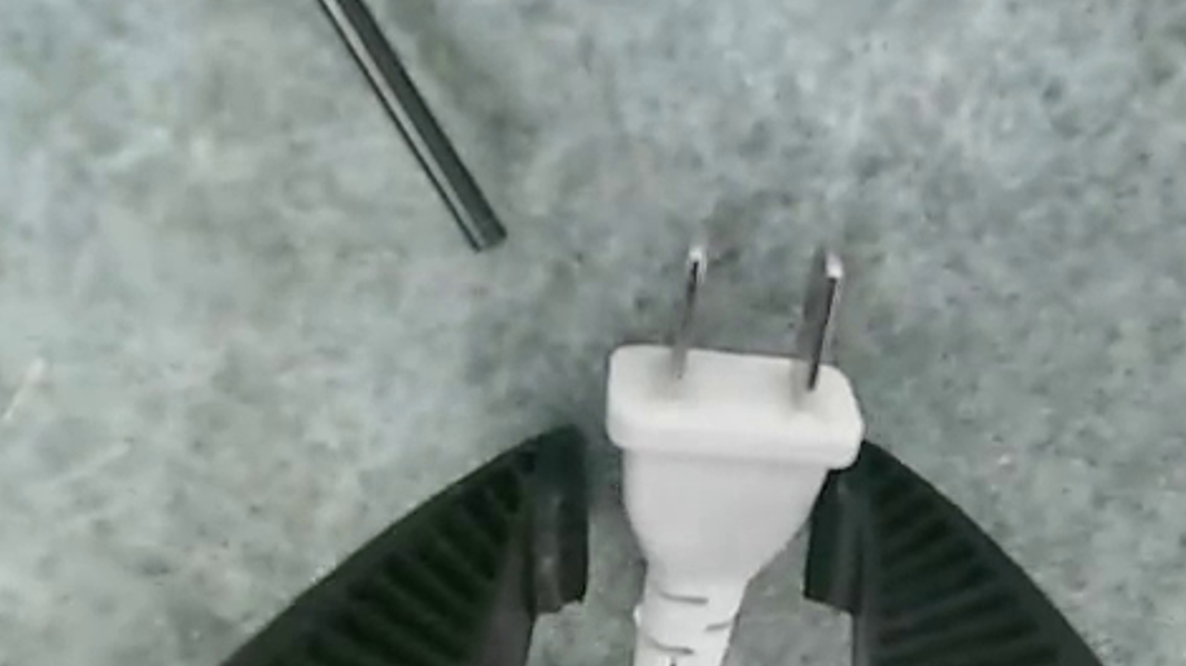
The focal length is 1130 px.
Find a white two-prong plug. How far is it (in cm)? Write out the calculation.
Pixel: (735, 440)
Opposite edges: (624, 481), (853, 458)
Size in pixels = √((853 − 624)² + (481 − 458)²) = 230 px
Physical size ≈ 2.2 cm
Depth = focal length × physical size / size in pixels = 1130 × 2.2 / 230 = 10.8 cm
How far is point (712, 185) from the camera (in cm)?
11.7
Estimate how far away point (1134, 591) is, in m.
0.141
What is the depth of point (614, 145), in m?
0.114
